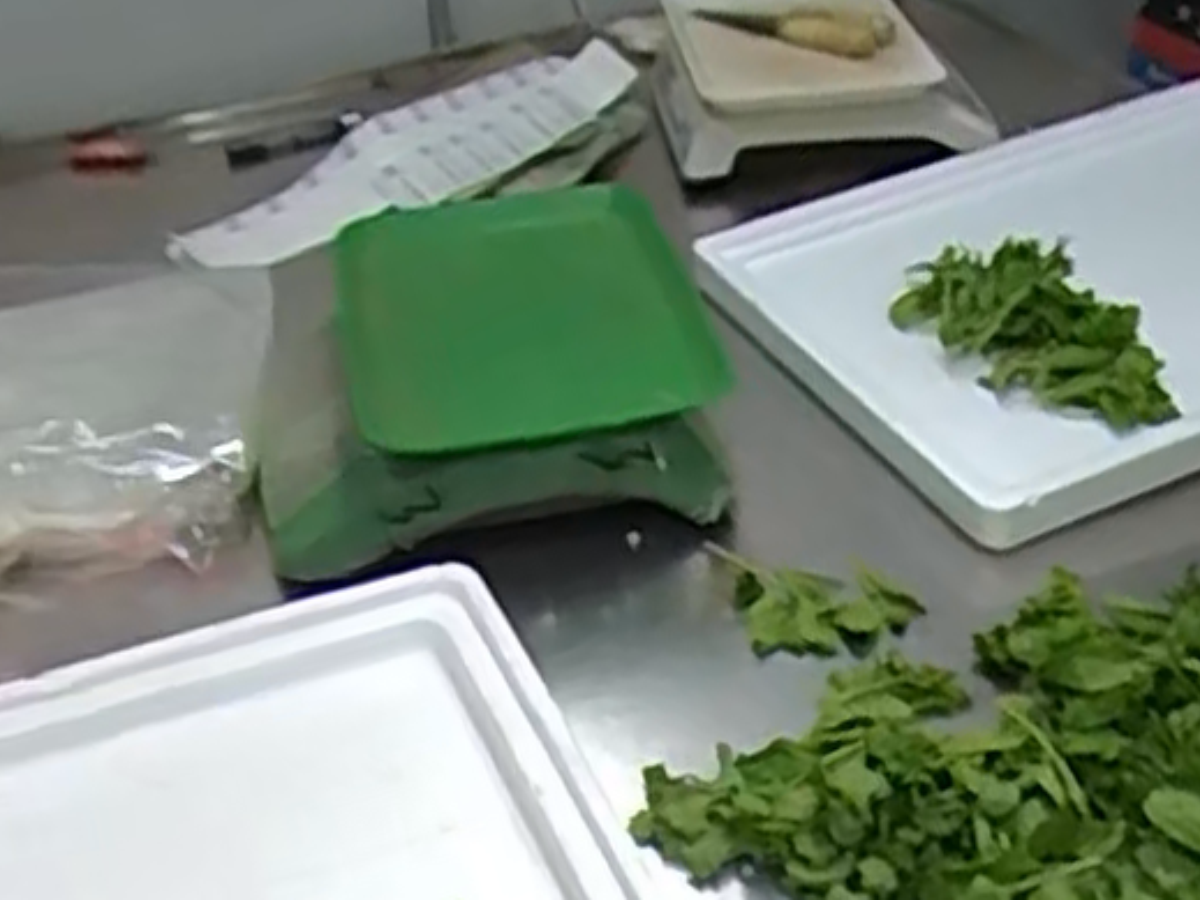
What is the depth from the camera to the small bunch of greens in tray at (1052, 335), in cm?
105.7
